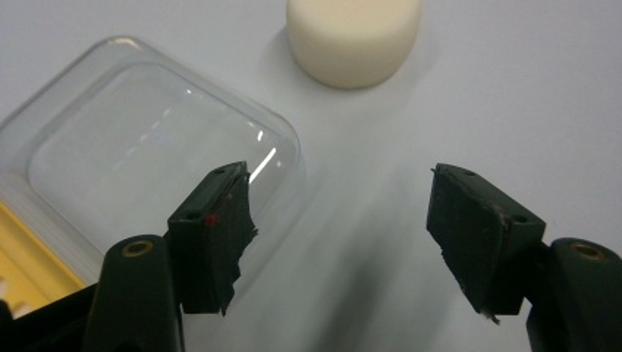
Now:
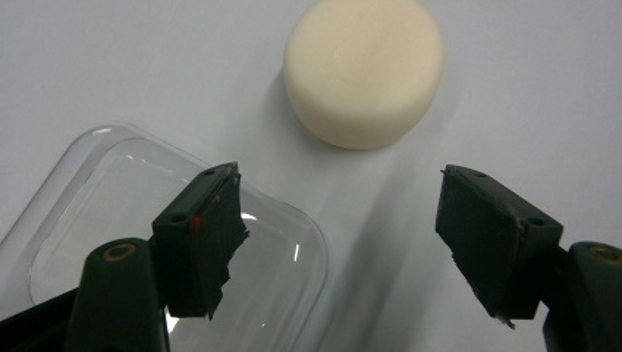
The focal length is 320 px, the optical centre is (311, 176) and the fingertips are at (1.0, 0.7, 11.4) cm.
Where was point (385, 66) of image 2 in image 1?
[373, 3]
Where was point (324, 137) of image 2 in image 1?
[317, 73]
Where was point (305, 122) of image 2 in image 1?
[300, 58]
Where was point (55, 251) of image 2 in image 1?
[58, 144]
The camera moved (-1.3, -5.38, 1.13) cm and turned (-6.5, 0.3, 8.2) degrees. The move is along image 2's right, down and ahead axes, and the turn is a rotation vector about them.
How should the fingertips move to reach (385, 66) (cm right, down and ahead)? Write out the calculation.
Match in image 1: (373, 3)
Lens distortion: small
With the camera's turn undone = (373, 3) rotated by (6.5, -0.3, -8.2) degrees = (346, -55)
Disparity in y = -55 − 66 = -121 px
Pixels from centre = -55 − 176 = -231 px
Depth = (focal length × move down − pixels from centre × move ahead) ÷ disparity = (320 × (-5.38) − (-231) × 1.13) ÷ (-121) = (-1721.6 − (-261.03)) ÷ (-121) = -1460.57 ÷ (-121) = 12.1 cm
Right of the camera = (x − centre x) × depth ÷ focal length = (385 − 311) × 12.1 ÷ 320 = 2.8 cm
Down from the camera = (y − centre y) × depth ÷ focal length = (66 − 176) × 12.1 ÷ 320 = -4.2 cm
Offset = (right, down, depth) − fingertips = (2.8, -4.2, 12.1) − (1.0, 0.7, 11.4) = (1.8, -4.9, 0.7) cm
Would closing now pinch that exact spot? no
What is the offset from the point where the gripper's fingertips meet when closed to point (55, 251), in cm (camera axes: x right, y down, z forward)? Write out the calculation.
Match in image 1: (58, 144)
Lens distortion: small
With the camera's turn undone = (58, 144) rotated by (6.5, -0.3, -8.2) degrees = (48, 144)
Disparity in y = 144 − 251 = -107 px
Pixels from centre = 144 − 176 = -32 px
Depth = (focal length × move down − pixels from centre × move ahead) ÷ disparity = (320 × (-5.38) − (-32) × 1.13) ÷ (-107) = (-1721.6 − (-36.16)) ÷ (-107) = -1685.44 ÷ (-107) = 15.8 cm
Right of the camera = (x − centre x) × depth ÷ focal length = (55 − 311) × 15.8 ÷ 320 = -12.6 cm
Down from the camera = (y − centre y) × depth ÷ focal length = (251 − 176) × 15.8 ÷ 320 = 3.7 cm
Offset = (right, down, depth) − fingertips = (-12.6, 3.7, 15.8) − (1.0, 0.7, 11.4) = (-13.6, 3.0, 4.4) cm
Would closing now pinch that exact spot? no
